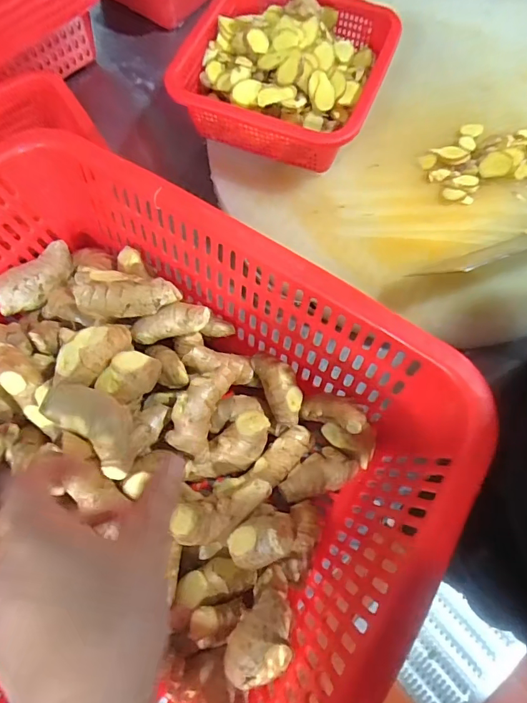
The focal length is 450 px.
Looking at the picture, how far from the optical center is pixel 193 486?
15.29 inches

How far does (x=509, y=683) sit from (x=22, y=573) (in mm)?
1260

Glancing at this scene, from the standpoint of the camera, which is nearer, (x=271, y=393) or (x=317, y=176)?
(x=271, y=393)

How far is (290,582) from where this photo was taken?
0.34m

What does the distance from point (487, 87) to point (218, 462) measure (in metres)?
0.49

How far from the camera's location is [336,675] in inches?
9.48

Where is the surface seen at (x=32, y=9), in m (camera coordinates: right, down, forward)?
(-0.255, -0.378, 0.508)

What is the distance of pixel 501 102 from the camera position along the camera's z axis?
1.618ft

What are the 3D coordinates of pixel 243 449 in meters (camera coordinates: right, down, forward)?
(-0.016, 0.078, 0.365)

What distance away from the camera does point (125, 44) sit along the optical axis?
0.61m

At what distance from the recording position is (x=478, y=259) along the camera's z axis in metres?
0.41

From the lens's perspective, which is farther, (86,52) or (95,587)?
(86,52)

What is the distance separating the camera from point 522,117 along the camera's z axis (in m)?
0.48

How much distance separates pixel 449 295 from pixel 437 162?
14.5cm

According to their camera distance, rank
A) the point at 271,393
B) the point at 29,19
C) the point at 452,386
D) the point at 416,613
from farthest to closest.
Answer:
1. the point at 29,19
2. the point at 271,393
3. the point at 452,386
4. the point at 416,613

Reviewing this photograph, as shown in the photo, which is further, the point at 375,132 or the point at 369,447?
the point at 375,132

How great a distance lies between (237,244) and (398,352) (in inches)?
5.28

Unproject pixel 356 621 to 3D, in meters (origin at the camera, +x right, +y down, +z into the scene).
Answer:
(0.053, 0.154, 0.258)

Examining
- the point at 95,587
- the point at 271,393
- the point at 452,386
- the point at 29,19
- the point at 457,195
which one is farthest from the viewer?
the point at 29,19

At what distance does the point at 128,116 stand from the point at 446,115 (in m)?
0.42

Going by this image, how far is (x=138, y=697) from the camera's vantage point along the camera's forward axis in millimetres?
149

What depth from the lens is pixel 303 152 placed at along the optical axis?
40.6cm

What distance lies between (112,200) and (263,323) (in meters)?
0.16
